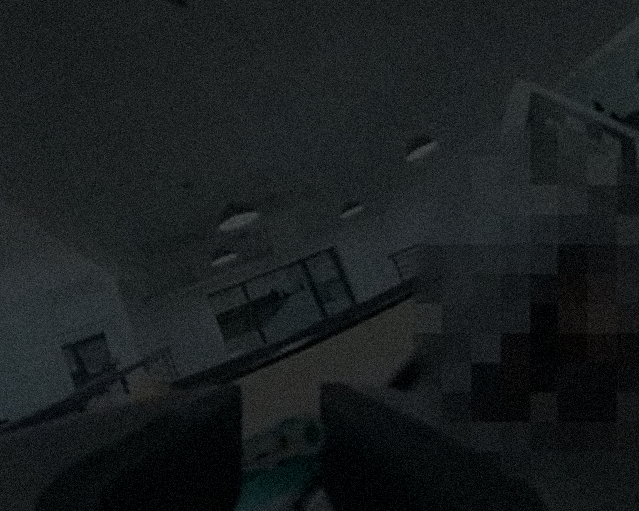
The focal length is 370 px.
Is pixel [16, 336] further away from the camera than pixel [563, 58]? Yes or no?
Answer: No
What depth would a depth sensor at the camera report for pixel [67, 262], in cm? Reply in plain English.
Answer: Close to 448 cm.
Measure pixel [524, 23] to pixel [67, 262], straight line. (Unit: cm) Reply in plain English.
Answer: roughly 697 cm
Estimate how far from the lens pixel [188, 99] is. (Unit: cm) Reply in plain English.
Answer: Roughly 348 cm from the viewpoint.
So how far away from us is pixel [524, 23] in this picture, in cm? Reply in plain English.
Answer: Roughly 403 cm from the viewpoint.
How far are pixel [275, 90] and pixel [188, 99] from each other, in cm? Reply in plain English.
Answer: approx 102 cm
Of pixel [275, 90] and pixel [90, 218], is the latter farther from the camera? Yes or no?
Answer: No
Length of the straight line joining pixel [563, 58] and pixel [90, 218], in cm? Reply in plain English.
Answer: Around 639 cm, point to point.
